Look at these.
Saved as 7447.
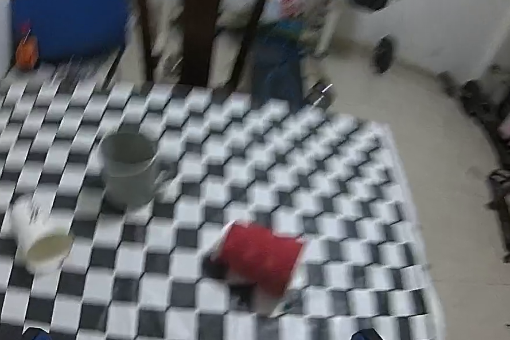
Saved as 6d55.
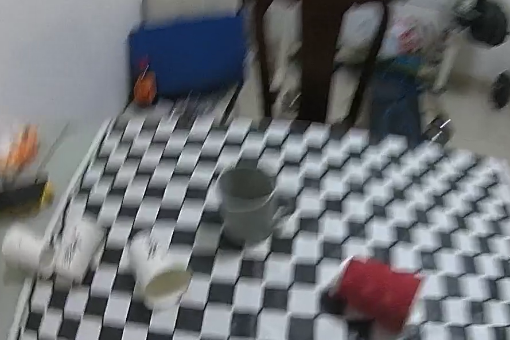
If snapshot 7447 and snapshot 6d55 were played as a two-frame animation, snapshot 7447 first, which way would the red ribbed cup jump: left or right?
right
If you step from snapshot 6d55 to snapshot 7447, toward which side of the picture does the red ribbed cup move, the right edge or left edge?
left edge
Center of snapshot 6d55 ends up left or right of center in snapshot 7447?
left
